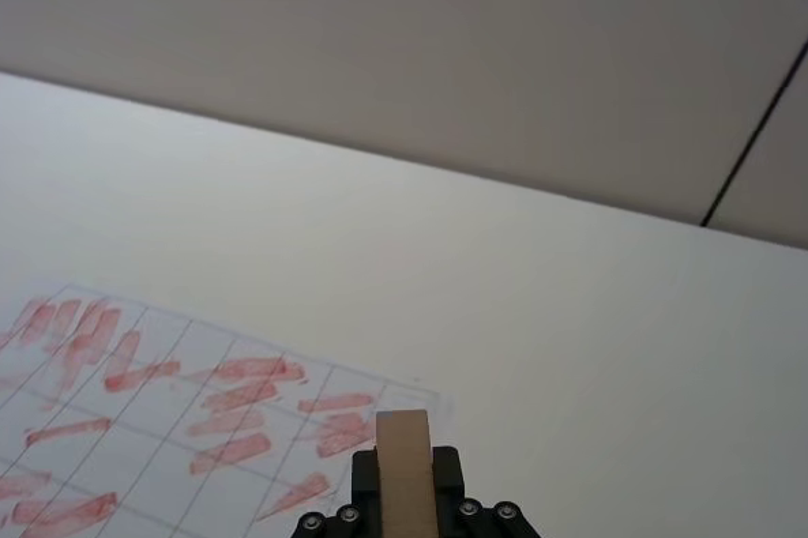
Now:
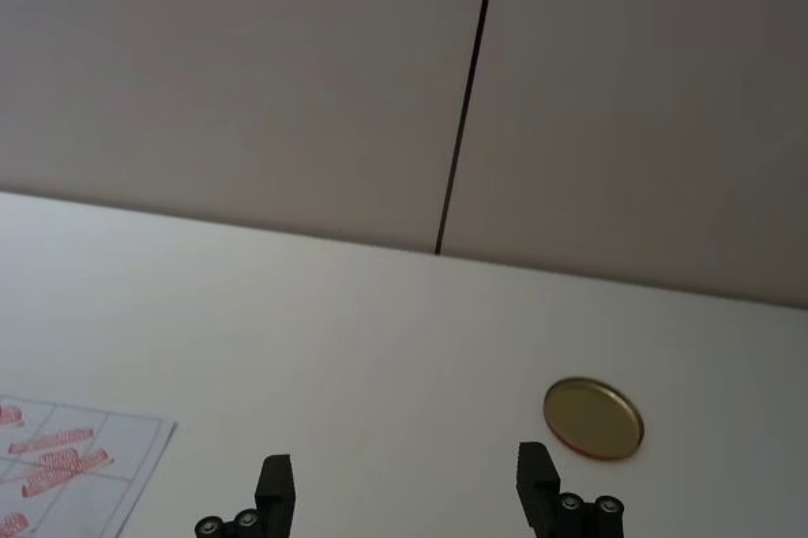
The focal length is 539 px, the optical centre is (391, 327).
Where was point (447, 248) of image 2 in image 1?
[719, 220]
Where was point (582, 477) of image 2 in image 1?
out of view
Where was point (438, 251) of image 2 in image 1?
[707, 222]
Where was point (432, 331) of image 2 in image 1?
[715, 321]
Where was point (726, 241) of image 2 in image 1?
out of view
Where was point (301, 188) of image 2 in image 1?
[560, 151]
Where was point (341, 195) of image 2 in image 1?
[605, 160]
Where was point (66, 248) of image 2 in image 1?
[319, 207]
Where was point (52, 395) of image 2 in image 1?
[329, 357]
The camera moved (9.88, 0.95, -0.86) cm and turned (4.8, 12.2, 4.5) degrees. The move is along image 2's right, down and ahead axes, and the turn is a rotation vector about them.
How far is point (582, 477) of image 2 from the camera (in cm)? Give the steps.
Same point in image 1: out of view, so can't triangulate
Depth ≈ 30.9 cm
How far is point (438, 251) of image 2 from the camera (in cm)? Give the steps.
Same point in image 1: (707, 222)
Lens distortion: small
Without the rotation = (707, 222) rotated by (-4.8, -12.2, -4.5) degrees = (559, 258)
Parallax in x = 559 - 438 = 121 px
Pixels from centre = 559 - 391 = 168 px
Depth = (focal length × move right - pixels from centre × move ahead) / parallax = (539 × 9.88 - 168 × (-0.86)) / 121 = (5325.32 - (-144.48)) / 121 = 5469.8 / 121 = 45.2 cm
